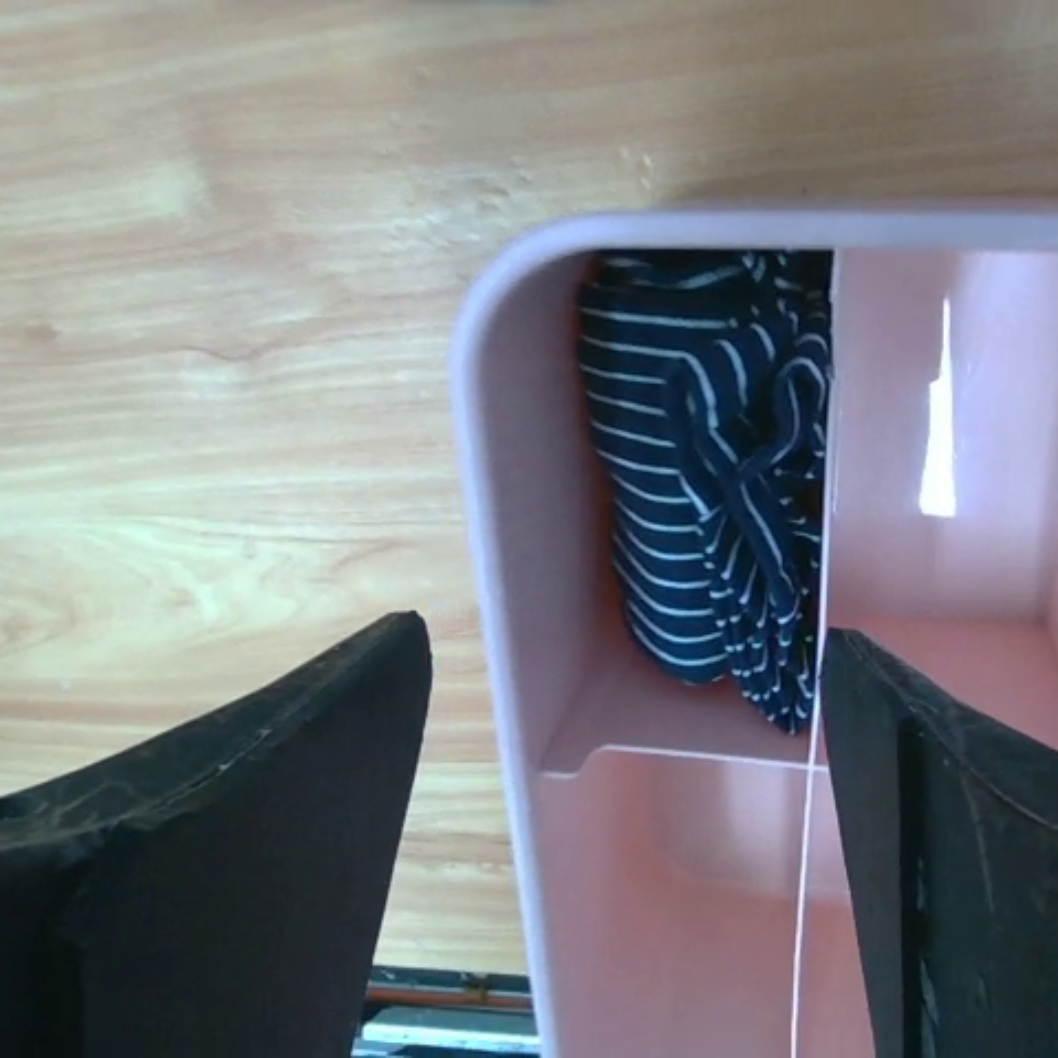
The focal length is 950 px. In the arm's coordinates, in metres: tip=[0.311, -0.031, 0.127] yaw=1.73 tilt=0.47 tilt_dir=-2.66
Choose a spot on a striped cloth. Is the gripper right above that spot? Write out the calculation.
Striped cloth: at (704, 325)
Spot straight below the gripper: (668, 517)
Offset right in the image ~ 0.006 m
Offset up in the image ~ 0.039 m
Image right, in the arm's axes = (cos(yaw), sin(yaw)) = (cos(1.73), sin(1.73)) = (-0.159, 0.987)
Image up, in the arm's axes = (-sin(yaw), cos(yaw)) = (-0.987, -0.159)
Move = offset right * image right + offset up * image up = 0.006 * (-0.159, 0.987) + 0.039 * (-0.987, -0.159) = (-0.039, 0.000) m
Target = tip + move = (0.311, -0.031) + (-0.039, 0.000) = (0.272, -0.031) m
Distance to move = sqrt((-0.039)**2 + 0.000**2) = 0.039 m
Lined up (within 0.02 m)? 0.039 >= 0.02, so no
